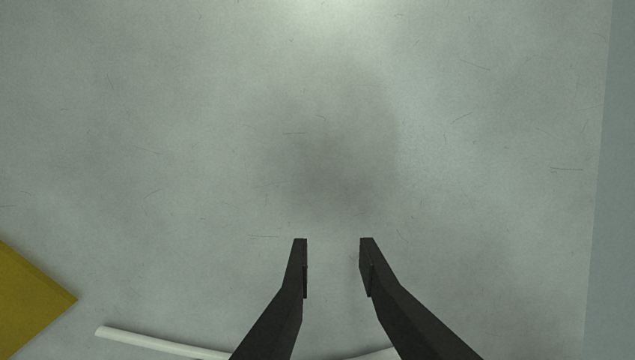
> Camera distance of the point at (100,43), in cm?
about 10.6 centimeters
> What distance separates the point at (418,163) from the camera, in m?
about 0.121 meters
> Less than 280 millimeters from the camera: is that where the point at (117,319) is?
yes
